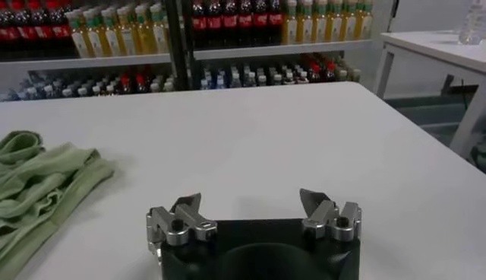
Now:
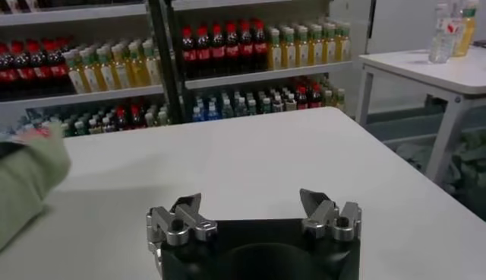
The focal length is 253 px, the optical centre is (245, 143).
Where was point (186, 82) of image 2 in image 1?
[194, 52]
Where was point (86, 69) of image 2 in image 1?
[90, 32]
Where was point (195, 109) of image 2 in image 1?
[203, 82]
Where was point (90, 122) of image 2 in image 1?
[94, 89]
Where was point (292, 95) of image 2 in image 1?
[305, 73]
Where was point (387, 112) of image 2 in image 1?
[401, 99]
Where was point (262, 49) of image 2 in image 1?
[277, 21]
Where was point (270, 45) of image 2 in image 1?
[286, 17]
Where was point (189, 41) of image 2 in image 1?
[199, 7]
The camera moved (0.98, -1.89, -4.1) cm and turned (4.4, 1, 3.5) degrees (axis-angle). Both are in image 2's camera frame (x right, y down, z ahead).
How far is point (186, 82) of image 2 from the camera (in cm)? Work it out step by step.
In image 1: (194, 52)
Lens distortion: small
Without the rotation = (194, 52) rotated by (-4.4, -1, -3.5) degrees = (186, 76)
Parallax in y = 76 − 82 = -6 px, too small to triangulate
Depth ≈ 123.8 cm
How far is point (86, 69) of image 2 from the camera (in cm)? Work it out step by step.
In image 1: (90, 32)
Lens distortion: small
Without the rotation = (90, 32) rotated by (-4.4, -1, -3.5) degrees = (83, 63)
Parallax in y = 63 − 69 = -6 px, too small to triangulate
Depth ≈ 119.6 cm
